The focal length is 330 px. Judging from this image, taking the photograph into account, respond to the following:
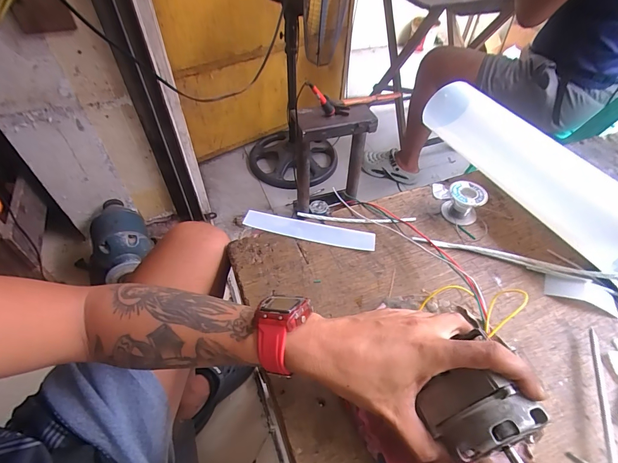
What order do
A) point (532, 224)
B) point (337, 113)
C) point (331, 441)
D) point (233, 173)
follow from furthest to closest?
point (233, 173)
point (337, 113)
point (532, 224)
point (331, 441)

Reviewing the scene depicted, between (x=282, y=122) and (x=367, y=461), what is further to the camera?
(x=282, y=122)

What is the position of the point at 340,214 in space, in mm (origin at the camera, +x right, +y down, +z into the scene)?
(47, -25, 486)

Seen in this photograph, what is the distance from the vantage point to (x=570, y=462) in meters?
0.294

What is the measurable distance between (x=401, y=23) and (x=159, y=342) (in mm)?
2300

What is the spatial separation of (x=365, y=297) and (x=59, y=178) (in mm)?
935

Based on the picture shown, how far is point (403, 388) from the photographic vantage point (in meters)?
0.250

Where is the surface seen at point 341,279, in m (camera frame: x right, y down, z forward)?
(0.041, 0.060, 0.415)

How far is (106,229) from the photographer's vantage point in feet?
2.752

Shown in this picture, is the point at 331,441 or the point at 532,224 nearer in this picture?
the point at 331,441

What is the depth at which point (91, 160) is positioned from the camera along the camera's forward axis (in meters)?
0.905

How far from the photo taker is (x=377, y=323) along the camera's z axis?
0.278 metres

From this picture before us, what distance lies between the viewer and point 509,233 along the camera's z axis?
0.468m

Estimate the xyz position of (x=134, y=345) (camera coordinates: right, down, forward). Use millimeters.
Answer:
(-153, 100, 290)

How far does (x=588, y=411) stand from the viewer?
0.320 meters

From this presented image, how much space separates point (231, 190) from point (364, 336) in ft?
4.585

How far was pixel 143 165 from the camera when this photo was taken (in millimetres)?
986

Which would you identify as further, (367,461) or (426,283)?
(426,283)

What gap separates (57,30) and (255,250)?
2.213ft

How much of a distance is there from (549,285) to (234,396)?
67.5 cm

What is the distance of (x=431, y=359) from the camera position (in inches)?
9.75

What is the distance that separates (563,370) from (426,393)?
189 millimetres

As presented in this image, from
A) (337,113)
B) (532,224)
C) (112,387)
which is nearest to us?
(112,387)
